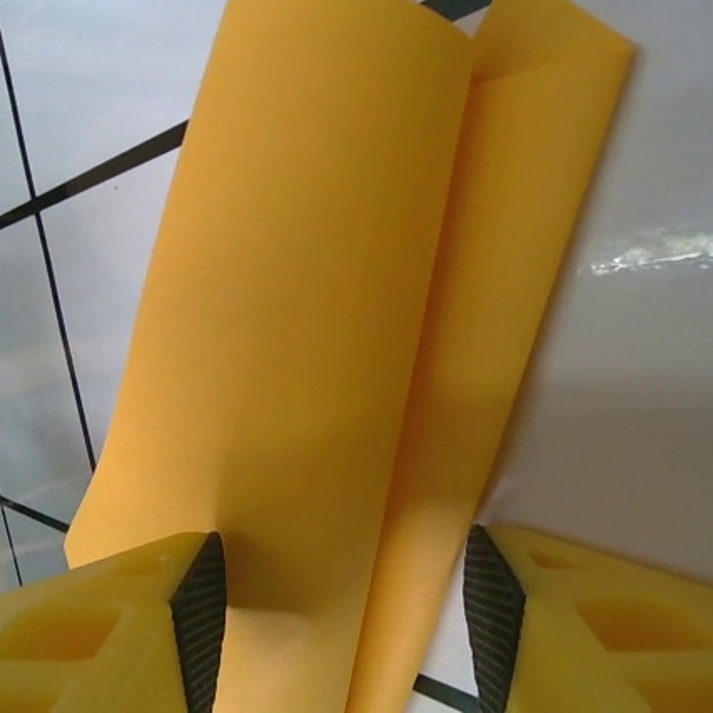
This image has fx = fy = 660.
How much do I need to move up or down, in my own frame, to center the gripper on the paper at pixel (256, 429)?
Up 22mm.
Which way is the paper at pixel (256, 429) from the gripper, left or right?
Left.
